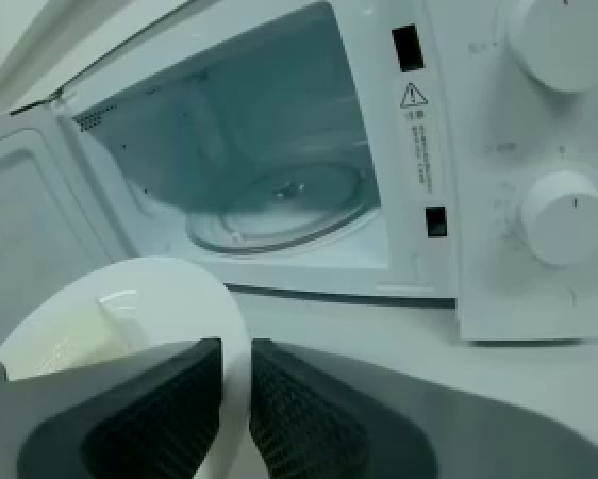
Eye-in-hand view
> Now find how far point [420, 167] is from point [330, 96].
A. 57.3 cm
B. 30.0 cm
B
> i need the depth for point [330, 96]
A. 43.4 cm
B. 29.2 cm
A
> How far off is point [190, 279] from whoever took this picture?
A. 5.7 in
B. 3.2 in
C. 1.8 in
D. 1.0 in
A
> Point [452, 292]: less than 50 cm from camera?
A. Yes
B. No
A
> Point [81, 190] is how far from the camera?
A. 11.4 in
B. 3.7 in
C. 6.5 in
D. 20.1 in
A
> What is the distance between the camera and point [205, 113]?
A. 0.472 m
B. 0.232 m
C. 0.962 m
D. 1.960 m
A
